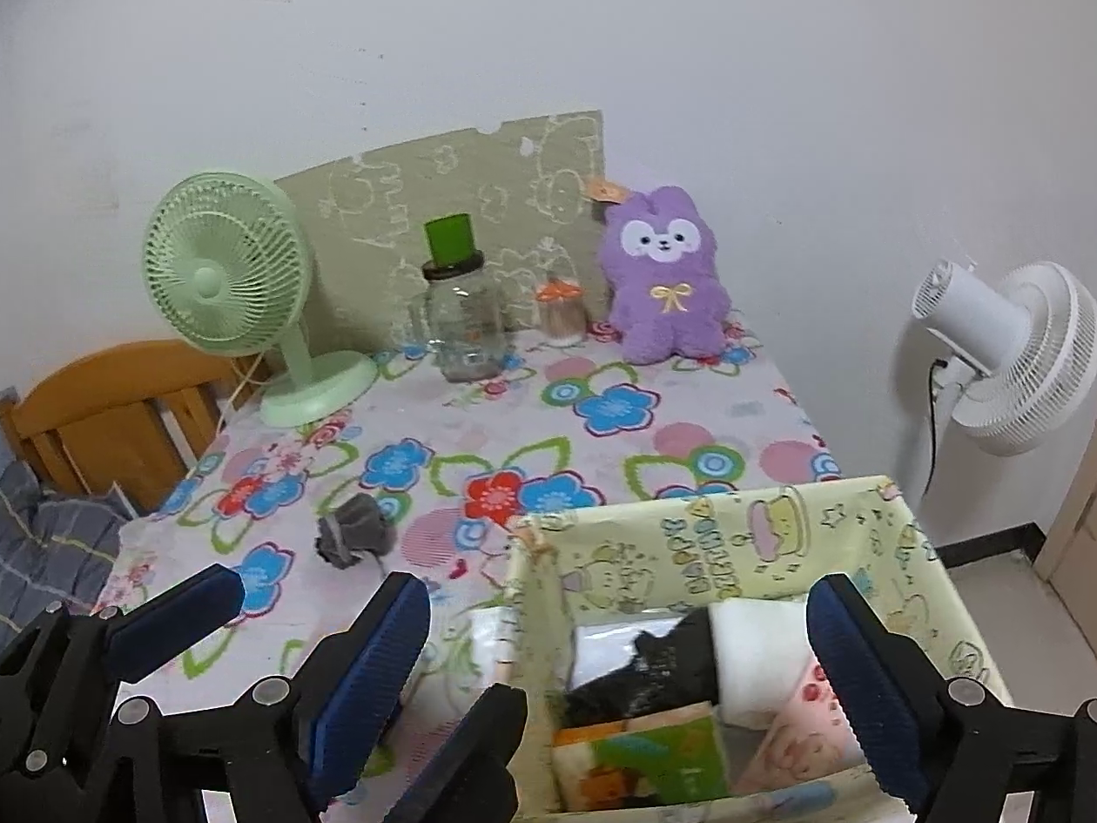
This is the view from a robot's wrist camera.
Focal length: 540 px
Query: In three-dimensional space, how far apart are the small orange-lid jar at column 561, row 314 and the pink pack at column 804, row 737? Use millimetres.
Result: Around 534 millimetres, point to point.
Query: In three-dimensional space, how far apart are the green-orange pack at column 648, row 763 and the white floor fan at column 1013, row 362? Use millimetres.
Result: Around 660 millimetres, point to point.
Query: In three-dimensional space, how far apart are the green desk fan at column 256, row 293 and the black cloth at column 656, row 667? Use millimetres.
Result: Around 504 millimetres, point to point.
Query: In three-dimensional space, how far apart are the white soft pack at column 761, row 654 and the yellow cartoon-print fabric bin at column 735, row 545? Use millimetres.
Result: Around 58 millimetres, point to point.
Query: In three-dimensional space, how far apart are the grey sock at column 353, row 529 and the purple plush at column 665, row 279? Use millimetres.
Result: Around 404 millimetres, point to point.
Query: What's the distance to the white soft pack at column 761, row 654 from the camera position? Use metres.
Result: It's 0.239 metres away.
